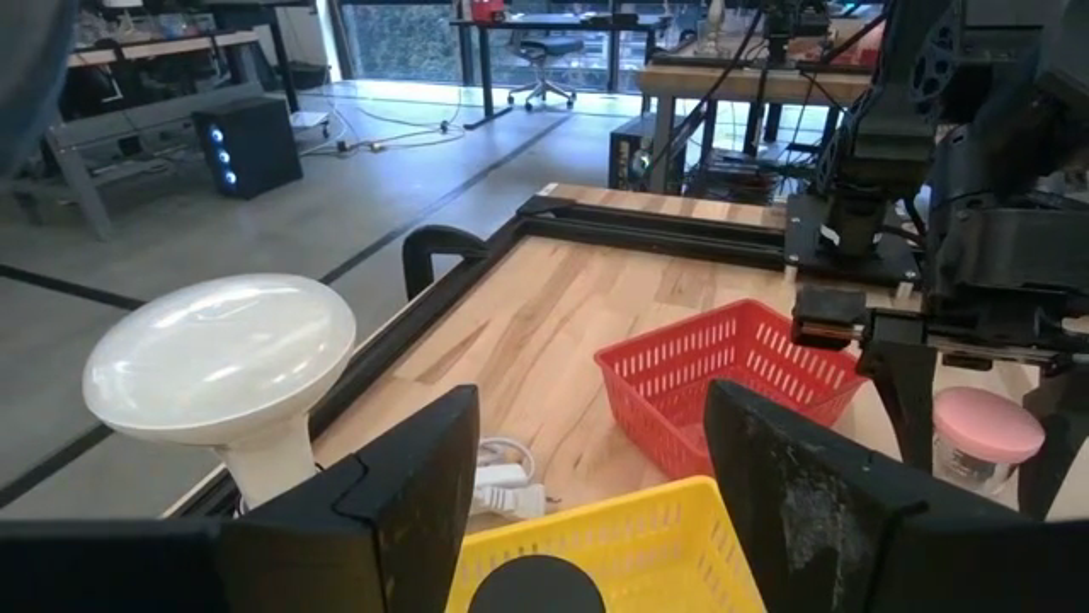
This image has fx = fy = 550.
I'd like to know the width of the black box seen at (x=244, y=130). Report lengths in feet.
1.6
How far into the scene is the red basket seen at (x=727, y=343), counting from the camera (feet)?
1.4
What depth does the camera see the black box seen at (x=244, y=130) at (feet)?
10.4
